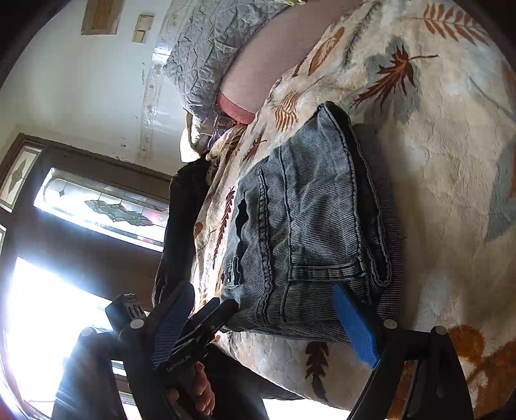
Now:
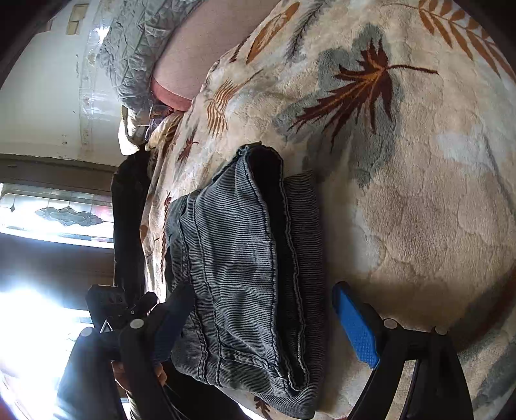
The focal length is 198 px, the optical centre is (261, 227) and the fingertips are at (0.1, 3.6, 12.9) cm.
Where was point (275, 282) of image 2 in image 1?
[354, 177]
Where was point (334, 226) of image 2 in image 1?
[391, 155]
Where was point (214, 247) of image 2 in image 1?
[298, 173]
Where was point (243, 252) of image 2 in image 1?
[324, 168]
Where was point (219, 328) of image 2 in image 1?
[293, 248]
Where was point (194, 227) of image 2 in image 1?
[279, 164]
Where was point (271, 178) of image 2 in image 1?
[343, 122]
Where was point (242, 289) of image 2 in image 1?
[324, 193]
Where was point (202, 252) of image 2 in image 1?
[285, 180]
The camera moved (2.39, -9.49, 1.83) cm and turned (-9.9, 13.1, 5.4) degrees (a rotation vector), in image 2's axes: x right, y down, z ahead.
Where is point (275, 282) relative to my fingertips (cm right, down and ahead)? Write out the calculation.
In image 1: (354, 177)
Lens distortion: significant, but it mostly cancels in the depth
Without the rotation = (354, 177) rotated by (9.9, -13.1, -5.4) degrees = (301, 137)
Disparity in y = 137 − 282 = -145 px
Pixels from centre = 137 − 227 = -90 px
Depth = (focal length × move down − pixels from centre × move ahead) / disparity = (198 × (-9.49) − (-90) × 1.83) / (-145) = (-1879.02 − (-164.7)) / (-145) = -1714.32 / (-145) = 11.8 cm
Right of the camera = (x − centre x) × depth / focal length = (275 − 261) × 11.8 / 198 = 0.8 cm
Down from the camera = (y − centre y) × depth / focal length = (282 − 227) × 11.8 / 198 = 3.3 cm
Offset = (right, down, depth) − fingertips = (0.8, 3.3, 11.8) − (0.1, 3.6, 12.9) = (0.7, -0.3, -1.1) cm
Between the fingers? yes
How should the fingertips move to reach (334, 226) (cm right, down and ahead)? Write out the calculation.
In image 1: (391, 155)
Lens distortion: too large to triangulate
Depth ≈ 12.0 cm
Right of the camera ≈ 4.7 cm
Down from the camera ≈ 0.0 cm
Offset = (right, down, depth) − fingertips = (4.7, 0.0, 12.0) − (0.1, 3.6, 12.9) = (4.6, -3.6, -0.9) cm
Between the fingers? no
